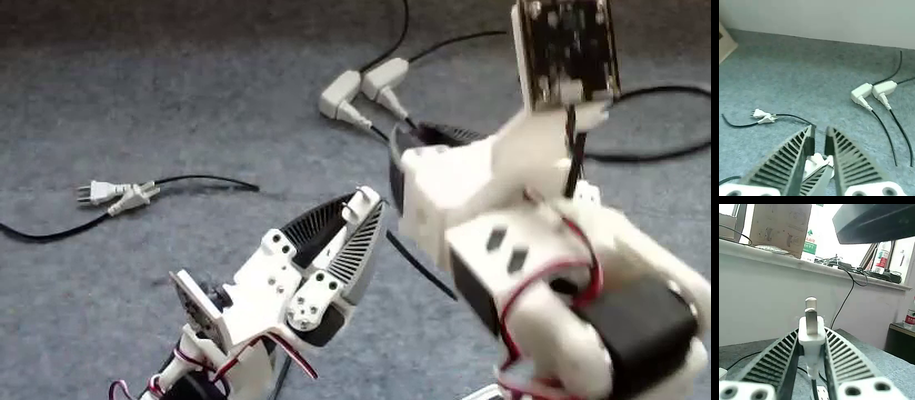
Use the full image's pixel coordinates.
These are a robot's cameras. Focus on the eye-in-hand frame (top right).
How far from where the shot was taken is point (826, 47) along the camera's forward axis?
0.566 meters

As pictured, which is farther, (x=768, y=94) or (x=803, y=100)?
(x=768, y=94)

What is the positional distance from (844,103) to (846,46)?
0.203 metres

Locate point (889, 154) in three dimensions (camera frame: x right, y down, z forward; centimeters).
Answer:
(14.3, 11.2, 35.7)

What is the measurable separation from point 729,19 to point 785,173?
758mm

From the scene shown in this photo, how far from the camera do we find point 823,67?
0.523m

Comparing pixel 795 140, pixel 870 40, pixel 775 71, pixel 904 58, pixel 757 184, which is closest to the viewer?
pixel 757 184

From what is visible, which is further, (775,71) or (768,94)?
(775,71)

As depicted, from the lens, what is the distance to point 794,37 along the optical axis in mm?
628

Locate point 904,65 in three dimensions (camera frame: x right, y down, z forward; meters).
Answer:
(0.227, -0.084, 0.463)

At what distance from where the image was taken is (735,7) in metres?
0.627

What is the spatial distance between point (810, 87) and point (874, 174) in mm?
417

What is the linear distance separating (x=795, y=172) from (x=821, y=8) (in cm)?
49.4

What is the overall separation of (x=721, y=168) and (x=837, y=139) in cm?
41.0

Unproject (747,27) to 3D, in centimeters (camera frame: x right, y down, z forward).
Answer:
(-25.5, -25.7, 69.6)

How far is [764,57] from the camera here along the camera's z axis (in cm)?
60.3

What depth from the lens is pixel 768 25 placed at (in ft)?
2.100

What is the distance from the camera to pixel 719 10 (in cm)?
67.5

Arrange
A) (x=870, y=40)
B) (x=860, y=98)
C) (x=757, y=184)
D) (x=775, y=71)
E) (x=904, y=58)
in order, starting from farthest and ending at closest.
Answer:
1. (x=775, y=71)
2. (x=870, y=40)
3. (x=904, y=58)
4. (x=860, y=98)
5. (x=757, y=184)

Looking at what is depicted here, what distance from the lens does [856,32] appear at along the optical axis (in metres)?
0.512

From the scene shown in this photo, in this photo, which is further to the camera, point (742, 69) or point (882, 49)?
point (742, 69)

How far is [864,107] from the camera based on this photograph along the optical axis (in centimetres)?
41.6

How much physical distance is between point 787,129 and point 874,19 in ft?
1.140
